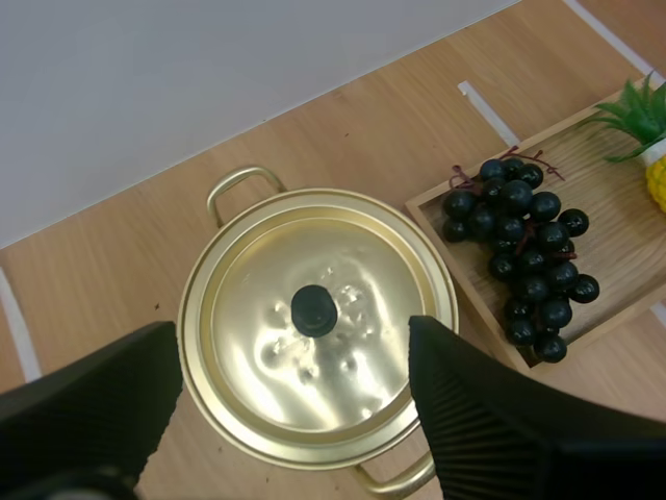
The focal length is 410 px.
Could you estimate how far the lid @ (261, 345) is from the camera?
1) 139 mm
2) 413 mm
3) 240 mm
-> 3)
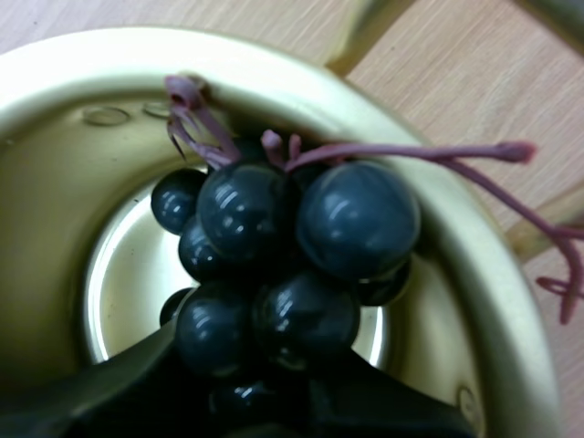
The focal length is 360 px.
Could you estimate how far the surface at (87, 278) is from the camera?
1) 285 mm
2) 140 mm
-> 2)
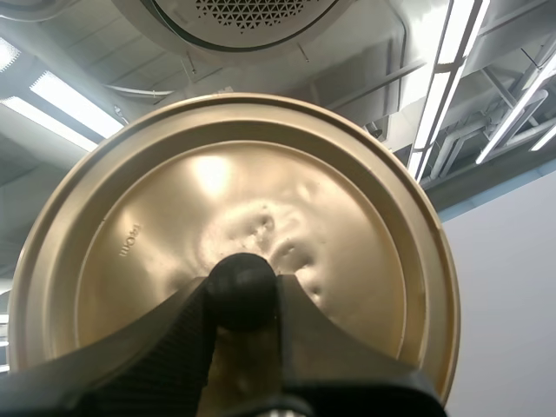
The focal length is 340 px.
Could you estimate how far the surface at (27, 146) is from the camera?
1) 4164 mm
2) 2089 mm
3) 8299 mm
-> 2)
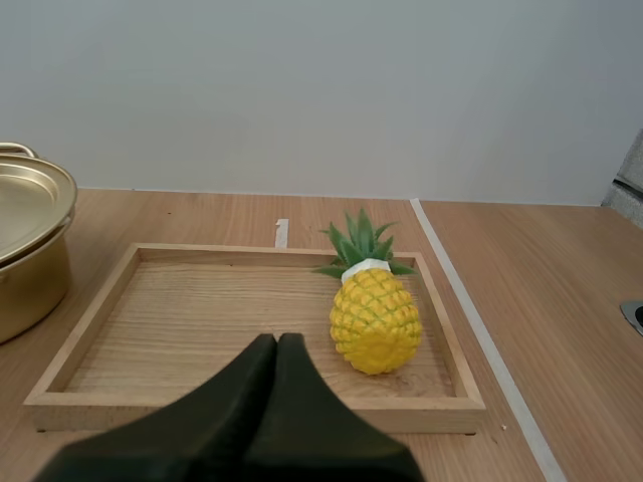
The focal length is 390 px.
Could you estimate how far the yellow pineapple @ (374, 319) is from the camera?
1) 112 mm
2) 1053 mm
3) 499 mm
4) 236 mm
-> 4)
